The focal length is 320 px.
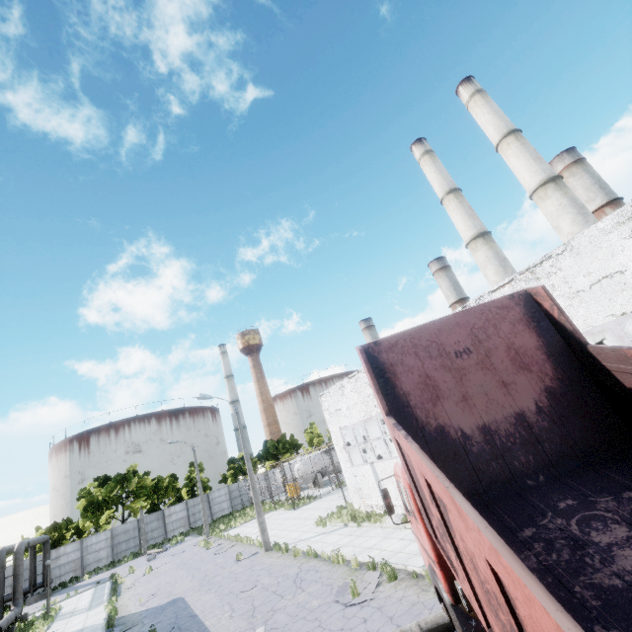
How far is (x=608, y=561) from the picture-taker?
2873mm

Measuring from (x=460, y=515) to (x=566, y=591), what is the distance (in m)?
1.54

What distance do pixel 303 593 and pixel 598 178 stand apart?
82.7 metres

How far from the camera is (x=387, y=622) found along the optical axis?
8281mm

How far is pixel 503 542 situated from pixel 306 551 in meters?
17.3

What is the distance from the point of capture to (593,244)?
9.85 meters

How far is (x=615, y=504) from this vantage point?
3.43 meters

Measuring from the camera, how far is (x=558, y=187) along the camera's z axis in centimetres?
2639

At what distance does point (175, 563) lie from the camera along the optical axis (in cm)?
2523

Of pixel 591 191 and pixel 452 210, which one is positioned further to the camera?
pixel 591 191

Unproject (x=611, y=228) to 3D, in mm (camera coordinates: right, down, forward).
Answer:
(8877, -2623, 9484)

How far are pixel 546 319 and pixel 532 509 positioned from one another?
2.81 metres

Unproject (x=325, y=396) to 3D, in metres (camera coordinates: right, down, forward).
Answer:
(0.67, 5.78, 22.70)

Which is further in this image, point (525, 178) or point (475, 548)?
point (525, 178)

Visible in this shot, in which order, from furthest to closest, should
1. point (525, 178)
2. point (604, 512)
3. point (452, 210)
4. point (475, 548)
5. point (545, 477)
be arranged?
point (452, 210) → point (525, 178) → point (545, 477) → point (604, 512) → point (475, 548)

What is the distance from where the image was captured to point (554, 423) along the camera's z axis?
4414mm

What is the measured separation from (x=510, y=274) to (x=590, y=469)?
100 ft

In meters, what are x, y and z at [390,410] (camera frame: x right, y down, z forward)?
(1.12, 1.42, 4.75)

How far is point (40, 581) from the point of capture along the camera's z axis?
34.1 metres

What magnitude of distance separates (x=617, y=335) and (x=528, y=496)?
343 inches

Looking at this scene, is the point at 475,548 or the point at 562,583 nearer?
the point at 475,548

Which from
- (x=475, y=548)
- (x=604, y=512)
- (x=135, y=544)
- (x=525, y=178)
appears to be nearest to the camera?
(x=475, y=548)

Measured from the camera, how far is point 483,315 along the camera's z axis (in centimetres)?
520
